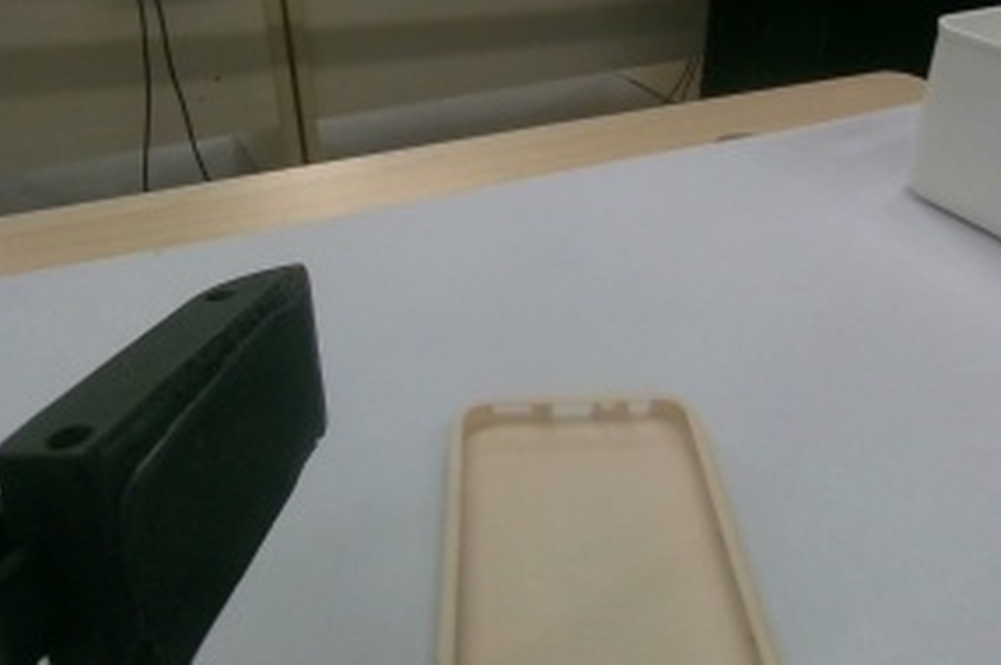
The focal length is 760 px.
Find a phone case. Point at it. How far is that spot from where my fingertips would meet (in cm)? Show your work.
Where the fingertips would meet: pixel (663, 296), depth ≈ 11.4 cm
Phone case: pixel (600, 537), depth ≈ 21.9 cm
Ahead = object depth − fingertip depth = 21.9 − 11.4 = 10.5 cm
Right of the fingertips ≈ -0.9 cm
Down from the fingertips ≈ 7.7 cm
Total distance = √(ahead² + right² + down²) = √(10.5² + (-0.9)² + 7.7²) = 13.1 cm
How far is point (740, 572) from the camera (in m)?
0.210
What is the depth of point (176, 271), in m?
0.310
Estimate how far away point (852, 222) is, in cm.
38.9
